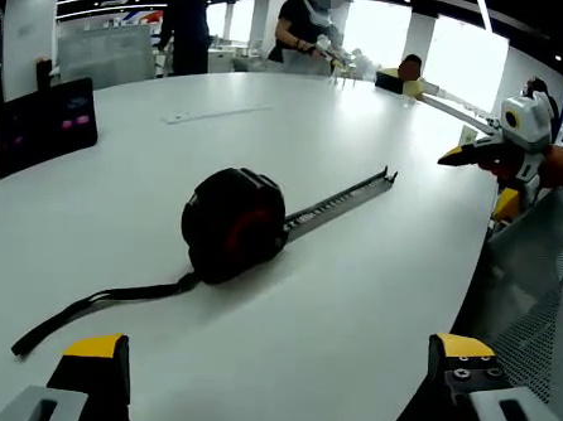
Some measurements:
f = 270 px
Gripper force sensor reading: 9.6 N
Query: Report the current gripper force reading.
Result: 9.6 N
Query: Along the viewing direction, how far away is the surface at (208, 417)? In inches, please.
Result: 5.1 in
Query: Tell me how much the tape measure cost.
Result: Can't tell from the photo.
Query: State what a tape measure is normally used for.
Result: Measuring lengths.
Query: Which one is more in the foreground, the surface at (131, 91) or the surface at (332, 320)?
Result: the surface at (332, 320)
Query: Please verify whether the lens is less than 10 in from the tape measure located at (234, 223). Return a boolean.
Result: true
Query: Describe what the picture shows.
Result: A black tape measure with its blade partly pulled out and a wrist strap lies on a white table, with gripper fingers at the bottom edge and people and other robotic equipment in the background.
